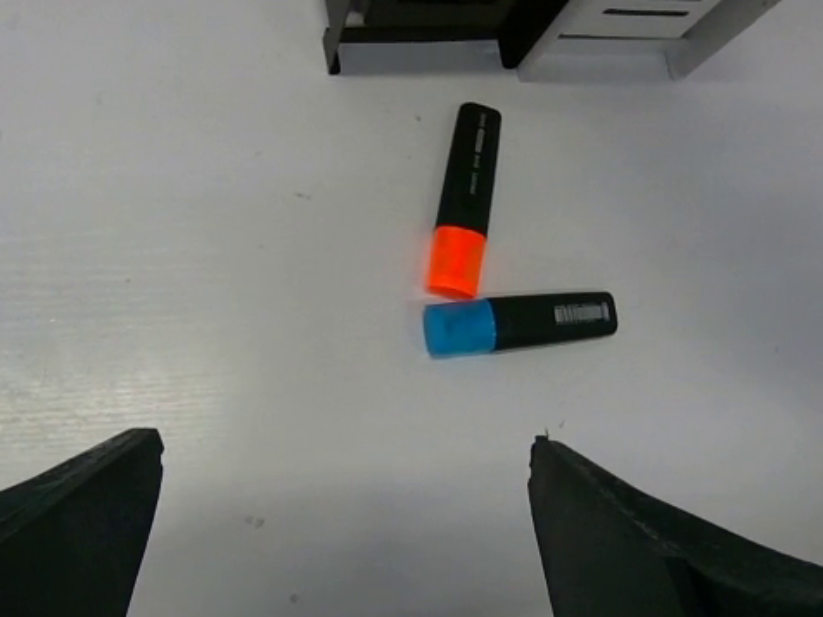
**Question:** From fingertips to the blue-ended highlighter at (519,322), what's the distance (inches)?
**Answer:** 8

**Question:** How far ahead along the tool axis is the orange-ended highlighter at (464,197) from the TCP (inches)?
**Answer:** 8

**Question:** Figure out whether the orange-ended highlighter at (464,197) lies left or right of the hand.
**Answer:** right

